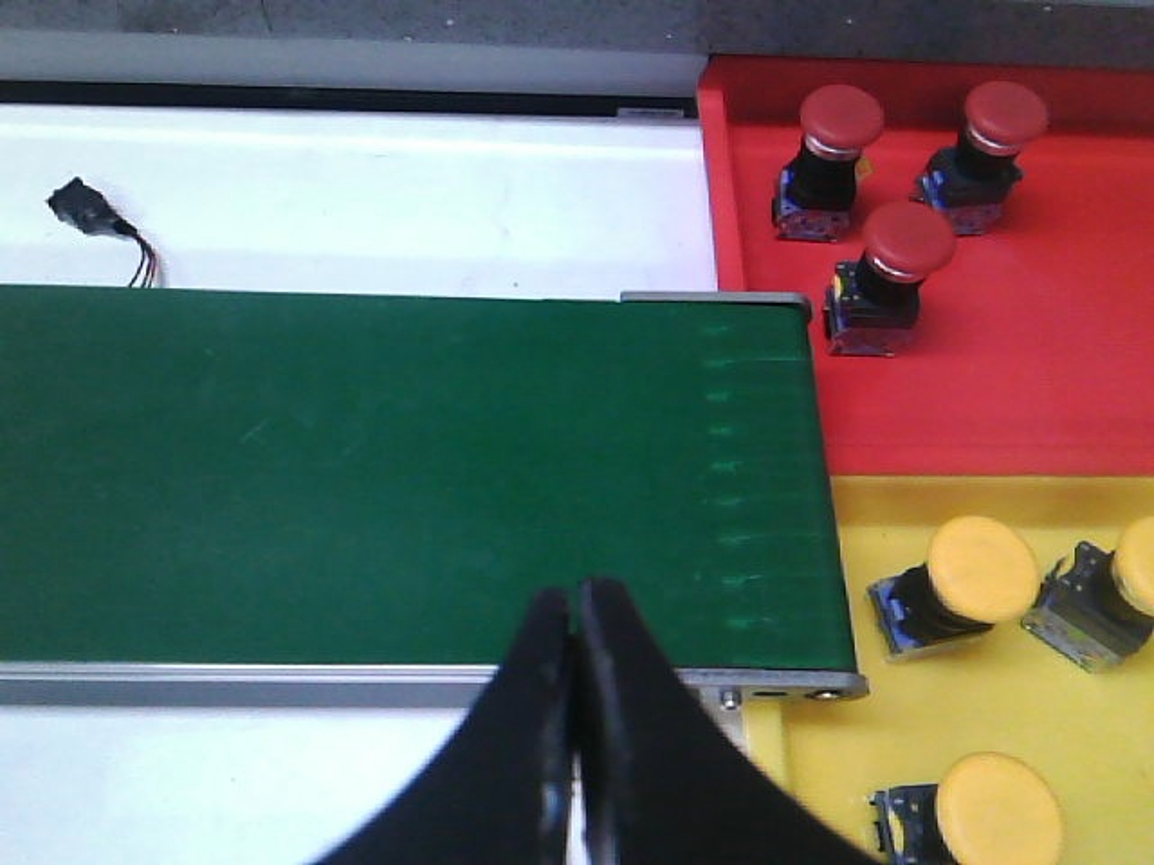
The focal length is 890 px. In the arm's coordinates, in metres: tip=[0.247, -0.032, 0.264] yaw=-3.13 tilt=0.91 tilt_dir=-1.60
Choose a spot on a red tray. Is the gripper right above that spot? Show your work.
Red tray: pixel (1023, 377)
Spot straight below the gripper: (564, 828)
Gap right in the picture: about 0.224 m
Gap up in the picture: about 0.202 m
Picture right, in the arm's axes = (cos(yaw), sin(yaw)) = (cos(-3.13), sin(-3.13)) = (-1.000, -0.012)
Picture up, in the arm's axes = (-sin(yaw), cos(yaw)) = (0.012, -1.000)
Move = gap right * picture right + gap up * picture up = 0.224 * (-1.000, -0.012) + 0.202 * (0.012, -1.000) = (-0.222, -0.205) m
Goal = tip + move = (0.247, -0.032) + (-0.222, -0.205) = (0.025, -0.237) m
Distance to move = sqrt((-0.222)^2 + (-0.205)^2) = 0.302 m
Lined up (within 0.02 m)? 0.302 >= 0.02, so no
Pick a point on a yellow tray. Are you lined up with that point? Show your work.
Yellow tray: pixel (1007, 694)
Spot straight below the gripper: (564, 828)
Gap right in the picture: about 0.180 m
Gap up in the picture: about 0.055 m
Picture right, in the arm's axes = (cos(yaw), sin(yaw)) = (cos(-3.13), sin(-3.13)) = (-1.000, -0.012)
Picture up, in the arm's axes = (-sin(yaw), cos(yaw)) = (0.012, -1.000)
Move = gap right * picture right + gap up * picture up = 0.180 * (-1.000, -0.012) + 0.055 * (0.012, -1.000) = (-0.179, -0.057) m
Goal = tip + move = (0.247, -0.032) + (-0.179, -0.057) = (0.068, -0.089) m
Distance to move = sqrt((-0.179)^2 + (-0.057)^2) = 0.188 m
Lined up (within 0.02 m)? 0.188 >= 0.02, so no
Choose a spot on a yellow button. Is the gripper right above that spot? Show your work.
Yellow button: pixel (999, 819)
Spot straight below the gripper: (564, 828)
Gap right in the picture: about 0.131 m
Gap up in the picture: about 0.000 m
Picture right, in the arm's axes = (cos(yaw), sin(yaw)) = (cos(-3.13), sin(-3.13)) = (-1.000, -0.012)
Picture up, in the arm's axes = (-sin(yaw), cos(yaw)) = (0.012, -1.000)
Move = gap right * picture right + gap up * picture up = 0.131 * (-1.000, -0.012) + 0.000 * (0.012, -1.000) = (-0.131, -0.002) m
Goal = tip + move = (0.247, -0.032) + (-0.131, -0.002) = (0.116, -0.034) m
Distance to move = sqrt((-0.131)^2 + (-0.002)^2) = 0.131 m
Lined up (within 0.02 m)? 0.131 >= 0.02, so no
